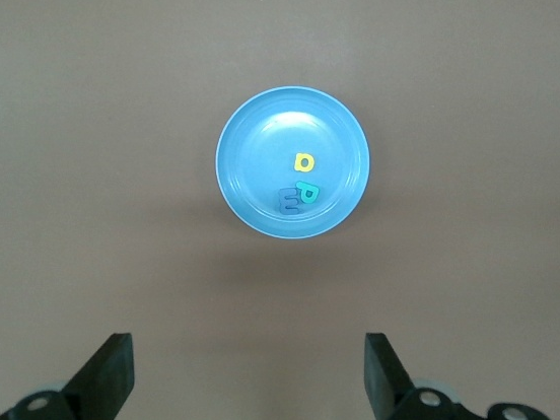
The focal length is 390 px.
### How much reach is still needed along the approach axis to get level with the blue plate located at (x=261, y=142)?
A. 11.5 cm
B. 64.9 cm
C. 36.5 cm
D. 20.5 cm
C

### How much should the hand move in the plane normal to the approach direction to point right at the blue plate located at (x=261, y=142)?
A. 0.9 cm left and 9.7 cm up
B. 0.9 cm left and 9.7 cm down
A

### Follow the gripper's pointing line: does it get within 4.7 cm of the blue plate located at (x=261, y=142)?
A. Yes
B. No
B

